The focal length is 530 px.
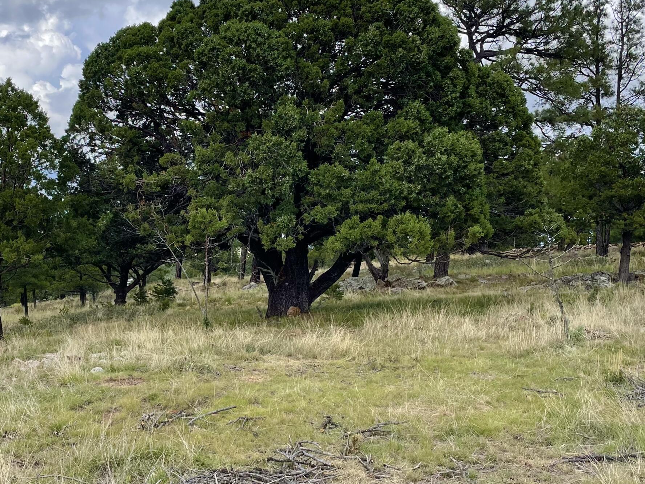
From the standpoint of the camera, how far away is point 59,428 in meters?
5.83

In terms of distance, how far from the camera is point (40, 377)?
27.6 feet

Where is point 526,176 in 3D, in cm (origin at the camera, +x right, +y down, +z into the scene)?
(537, -177, 1539)

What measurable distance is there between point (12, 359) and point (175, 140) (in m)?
7.58

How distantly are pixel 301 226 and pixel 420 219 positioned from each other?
2.92 m

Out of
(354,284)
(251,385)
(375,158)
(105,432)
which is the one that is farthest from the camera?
(354,284)

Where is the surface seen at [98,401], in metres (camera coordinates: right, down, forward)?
(-3.13, 2.22, 7.01)

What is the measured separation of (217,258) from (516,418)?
1626cm

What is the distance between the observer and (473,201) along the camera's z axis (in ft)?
45.0

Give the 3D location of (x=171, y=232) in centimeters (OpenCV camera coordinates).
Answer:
(-410, -26, 1397)

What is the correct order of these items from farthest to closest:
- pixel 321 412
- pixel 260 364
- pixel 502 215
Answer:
1. pixel 502 215
2. pixel 260 364
3. pixel 321 412

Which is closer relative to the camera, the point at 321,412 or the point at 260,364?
the point at 321,412

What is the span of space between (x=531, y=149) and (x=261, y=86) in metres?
7.67

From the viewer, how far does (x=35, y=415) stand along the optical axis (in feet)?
20.1

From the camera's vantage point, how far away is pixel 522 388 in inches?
307

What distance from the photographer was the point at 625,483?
430 centimetres

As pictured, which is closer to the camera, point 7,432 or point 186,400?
point 7,432

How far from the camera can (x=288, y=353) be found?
1038 cm

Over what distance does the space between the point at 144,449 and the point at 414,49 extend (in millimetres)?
11966

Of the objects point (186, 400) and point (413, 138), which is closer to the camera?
point (186, 400)

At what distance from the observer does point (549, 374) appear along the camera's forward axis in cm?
848

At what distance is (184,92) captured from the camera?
47.5 feet

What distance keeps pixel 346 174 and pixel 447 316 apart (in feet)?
13.7
